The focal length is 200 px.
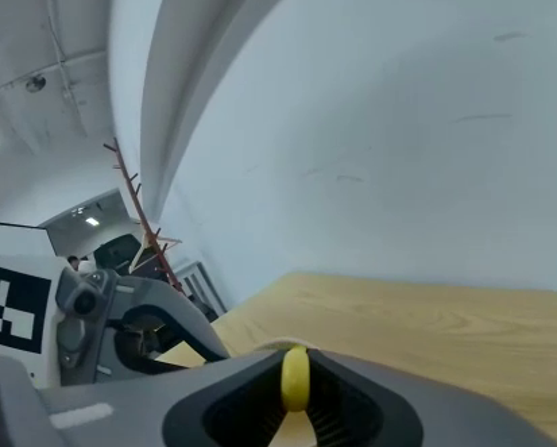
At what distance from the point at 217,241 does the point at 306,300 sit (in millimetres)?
713

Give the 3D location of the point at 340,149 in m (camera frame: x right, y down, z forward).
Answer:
(0.104, -0.130, 0.335)

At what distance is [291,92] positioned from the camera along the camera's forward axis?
0.361 m

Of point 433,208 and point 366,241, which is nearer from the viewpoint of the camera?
point 433,208

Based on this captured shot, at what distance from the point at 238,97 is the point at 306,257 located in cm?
44.2

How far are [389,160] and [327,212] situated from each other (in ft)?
0.547

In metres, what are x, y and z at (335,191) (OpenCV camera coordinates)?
(0.106, -0.063, 0.377)

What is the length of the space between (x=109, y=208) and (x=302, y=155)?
4087 mm

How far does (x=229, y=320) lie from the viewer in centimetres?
41.8

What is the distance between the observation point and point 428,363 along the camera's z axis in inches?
6.02

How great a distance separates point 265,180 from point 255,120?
0.481 feet

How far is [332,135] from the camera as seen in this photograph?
33.7 centimetres

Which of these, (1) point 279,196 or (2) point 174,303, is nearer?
(2) point 174,303

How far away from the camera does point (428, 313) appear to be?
0.219 meters

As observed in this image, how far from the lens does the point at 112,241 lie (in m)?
1.060

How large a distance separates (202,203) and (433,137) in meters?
0.917

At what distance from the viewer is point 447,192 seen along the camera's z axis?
0.747 feet

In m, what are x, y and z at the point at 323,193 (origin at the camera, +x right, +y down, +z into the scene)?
(0.088, -0.061, 0.402)

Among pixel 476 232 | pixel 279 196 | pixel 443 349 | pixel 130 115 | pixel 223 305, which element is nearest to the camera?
pixel 443 349

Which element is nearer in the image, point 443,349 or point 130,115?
point 443,349

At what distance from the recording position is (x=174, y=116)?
0.819m

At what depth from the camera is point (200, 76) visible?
56.7 cm

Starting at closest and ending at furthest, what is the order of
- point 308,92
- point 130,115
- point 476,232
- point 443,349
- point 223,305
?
point 443,349
point 476,232
point 308,92
point 130,115
point 223,305
